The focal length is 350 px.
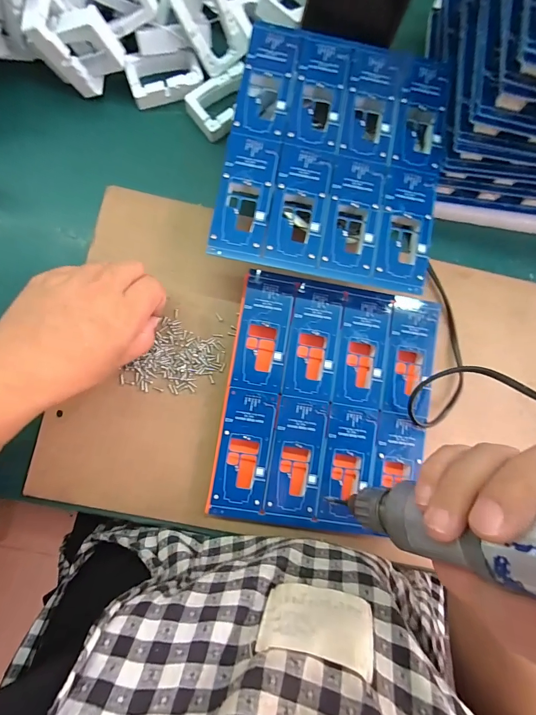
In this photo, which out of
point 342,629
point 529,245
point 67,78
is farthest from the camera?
point 529,245

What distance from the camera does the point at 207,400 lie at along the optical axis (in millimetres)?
289

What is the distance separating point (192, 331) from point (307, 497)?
162 millimetres

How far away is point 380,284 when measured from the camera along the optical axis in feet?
0.85

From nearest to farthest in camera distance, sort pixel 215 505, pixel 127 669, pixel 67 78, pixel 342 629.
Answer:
pixel 127 669 → pixel 342 629 → pixel 215 505 → pixel 67 78

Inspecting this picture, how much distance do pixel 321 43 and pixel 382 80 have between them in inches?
2.21

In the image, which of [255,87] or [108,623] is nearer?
[108,623]

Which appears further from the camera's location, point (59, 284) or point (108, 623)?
point (59, 284)

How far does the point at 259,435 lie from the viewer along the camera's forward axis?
27.0 cm

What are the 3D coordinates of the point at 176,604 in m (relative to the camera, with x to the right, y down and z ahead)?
(-0.049, 0.131, 0.186)

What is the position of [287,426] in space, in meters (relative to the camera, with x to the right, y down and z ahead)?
(0.016, 0.054, 0.272)

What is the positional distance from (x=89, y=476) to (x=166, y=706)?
176mm

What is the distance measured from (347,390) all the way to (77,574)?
0.29m

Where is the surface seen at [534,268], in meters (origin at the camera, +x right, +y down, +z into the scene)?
(0.249, -0.083, 0.326)

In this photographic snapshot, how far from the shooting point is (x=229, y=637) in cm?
17.7

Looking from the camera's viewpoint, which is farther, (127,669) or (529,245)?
(529,245)

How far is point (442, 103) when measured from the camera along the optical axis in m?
0.27

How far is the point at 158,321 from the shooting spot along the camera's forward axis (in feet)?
0.95

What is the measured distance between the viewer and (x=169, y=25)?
0.29 m

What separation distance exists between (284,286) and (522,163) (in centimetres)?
20.7

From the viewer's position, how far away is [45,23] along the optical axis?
0.836ft

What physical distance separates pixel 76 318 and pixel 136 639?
177 mm

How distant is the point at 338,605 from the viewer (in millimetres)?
193
